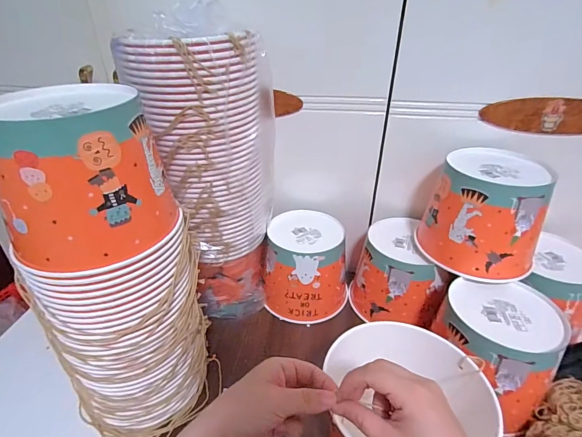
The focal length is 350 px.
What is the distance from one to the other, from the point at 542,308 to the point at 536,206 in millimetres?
130

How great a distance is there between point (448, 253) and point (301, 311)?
244 millimetres

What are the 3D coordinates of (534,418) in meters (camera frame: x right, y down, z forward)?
(0.294, 0.242, 0.434)

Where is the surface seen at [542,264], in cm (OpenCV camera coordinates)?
(37.5, 6.9, 53.8)

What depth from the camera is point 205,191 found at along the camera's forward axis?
0.451m

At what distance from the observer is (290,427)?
31.6cm

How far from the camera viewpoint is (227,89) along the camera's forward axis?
1.291 feet

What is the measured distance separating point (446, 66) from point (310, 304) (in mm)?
640

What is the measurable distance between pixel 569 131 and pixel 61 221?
0.645 meters

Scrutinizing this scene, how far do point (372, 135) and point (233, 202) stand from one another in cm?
32.5

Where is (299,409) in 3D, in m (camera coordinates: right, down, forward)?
(0.006, 0.158, 0.288)

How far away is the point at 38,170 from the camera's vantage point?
0.264 meters

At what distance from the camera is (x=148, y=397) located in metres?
0.407

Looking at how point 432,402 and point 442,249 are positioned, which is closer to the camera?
point 432,402

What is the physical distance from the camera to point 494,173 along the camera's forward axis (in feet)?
1.595

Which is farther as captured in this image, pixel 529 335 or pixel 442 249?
pixel 442 249

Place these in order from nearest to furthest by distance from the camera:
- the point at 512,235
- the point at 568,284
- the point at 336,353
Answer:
the point at 336,353
the point at 512,235
the point at 568,284

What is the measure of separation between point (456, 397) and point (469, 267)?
176mm

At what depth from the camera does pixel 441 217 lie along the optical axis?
0.499 meters

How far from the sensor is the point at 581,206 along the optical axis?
0.659 meters

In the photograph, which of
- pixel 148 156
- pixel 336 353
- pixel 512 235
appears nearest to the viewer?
pixel 148 156

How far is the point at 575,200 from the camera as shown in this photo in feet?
2.167

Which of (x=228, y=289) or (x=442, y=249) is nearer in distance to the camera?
(x=442, y=249)
